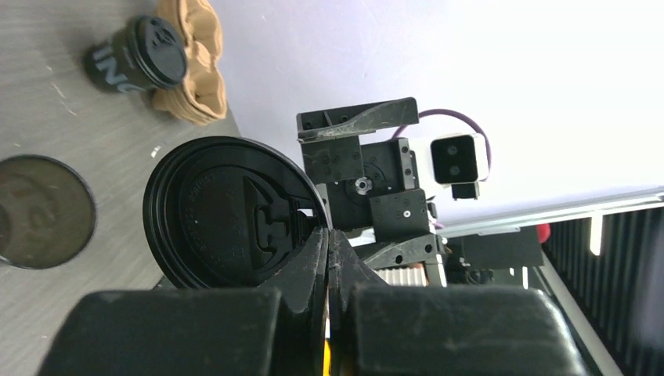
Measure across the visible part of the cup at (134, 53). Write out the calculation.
Real span: about 12.3 cm
Edge pixels: (84, 58), (183, 49)
Apparent span = sqrt((183 - 84)^2 + (58 - 49)^2) = 99 px
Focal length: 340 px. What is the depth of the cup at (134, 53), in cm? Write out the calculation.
Distance = focal length * real span / apparent span = 340 * 12.3 / 99 = 42.2 cm
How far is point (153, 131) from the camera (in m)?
0.518
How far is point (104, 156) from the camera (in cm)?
42.8
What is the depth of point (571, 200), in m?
0.840
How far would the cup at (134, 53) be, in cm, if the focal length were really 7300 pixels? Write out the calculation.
Distance = focal length * real span / apparent span = 7300 * 12.3 / 99 = 907.0 cm
